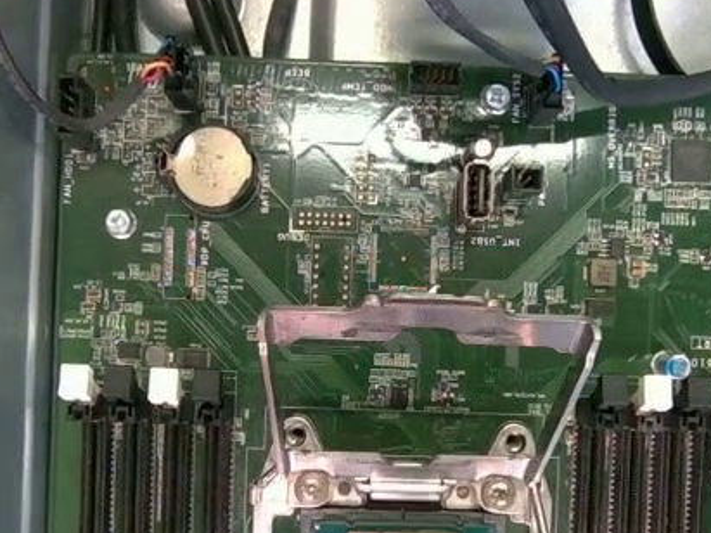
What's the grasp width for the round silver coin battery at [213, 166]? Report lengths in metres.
0.024 metres
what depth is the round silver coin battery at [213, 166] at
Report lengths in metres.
0.170 metres
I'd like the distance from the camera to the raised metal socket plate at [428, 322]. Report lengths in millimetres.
168 millimetres
